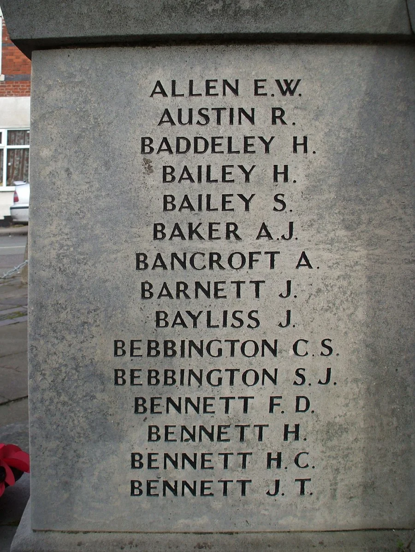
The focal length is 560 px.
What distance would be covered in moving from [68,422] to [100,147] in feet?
3.70

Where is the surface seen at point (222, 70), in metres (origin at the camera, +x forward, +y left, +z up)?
(2.21, -0.06, 0.81)

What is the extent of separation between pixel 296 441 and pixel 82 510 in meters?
0.94

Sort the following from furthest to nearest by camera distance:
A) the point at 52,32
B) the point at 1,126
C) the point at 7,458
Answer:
the point at 1,126, the point at 7,458, the point at 52,32

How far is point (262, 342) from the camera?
2.31 m

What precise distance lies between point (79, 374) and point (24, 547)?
0.74m

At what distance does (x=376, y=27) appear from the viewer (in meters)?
2.12

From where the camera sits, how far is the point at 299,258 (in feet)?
7.48

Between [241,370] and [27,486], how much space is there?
146 cm

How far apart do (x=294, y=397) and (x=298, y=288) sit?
458 mm

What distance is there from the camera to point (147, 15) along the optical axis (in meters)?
2.10

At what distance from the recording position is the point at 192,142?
7.34ft

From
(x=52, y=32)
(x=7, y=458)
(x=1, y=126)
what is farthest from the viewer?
(x=1, y=126)

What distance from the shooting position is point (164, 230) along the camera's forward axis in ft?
7.45

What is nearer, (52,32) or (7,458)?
(52,32)

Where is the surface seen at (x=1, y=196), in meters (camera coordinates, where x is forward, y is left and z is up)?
(21.64, 7.96, 3.06)

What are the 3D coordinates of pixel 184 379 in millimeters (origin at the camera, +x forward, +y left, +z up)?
(2330, 95, -429)

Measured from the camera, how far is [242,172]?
7.38 feet

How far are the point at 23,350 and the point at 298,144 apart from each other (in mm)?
4068

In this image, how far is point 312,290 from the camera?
2.29 metres

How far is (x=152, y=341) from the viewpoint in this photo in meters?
2.32

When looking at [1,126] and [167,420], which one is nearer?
[167,420]

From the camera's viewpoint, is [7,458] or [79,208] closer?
[79,208]
